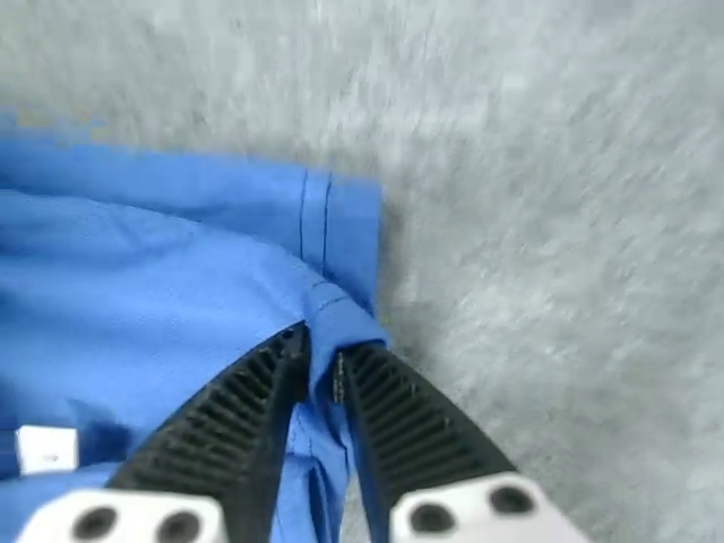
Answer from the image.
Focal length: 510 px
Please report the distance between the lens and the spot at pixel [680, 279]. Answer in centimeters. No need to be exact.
It's roughly 17 centimeters from the lens.
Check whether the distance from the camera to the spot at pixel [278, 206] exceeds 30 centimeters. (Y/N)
N
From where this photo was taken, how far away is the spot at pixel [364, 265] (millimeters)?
That's 150 millimeters.
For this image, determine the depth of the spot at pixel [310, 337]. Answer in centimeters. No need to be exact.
Depth: 13 centimeters.
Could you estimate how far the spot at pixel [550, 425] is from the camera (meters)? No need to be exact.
The camera is 0.18 meters from the spot at pixel [550, 425].
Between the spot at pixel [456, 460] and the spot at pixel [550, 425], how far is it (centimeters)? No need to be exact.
Around 11 centimeters.
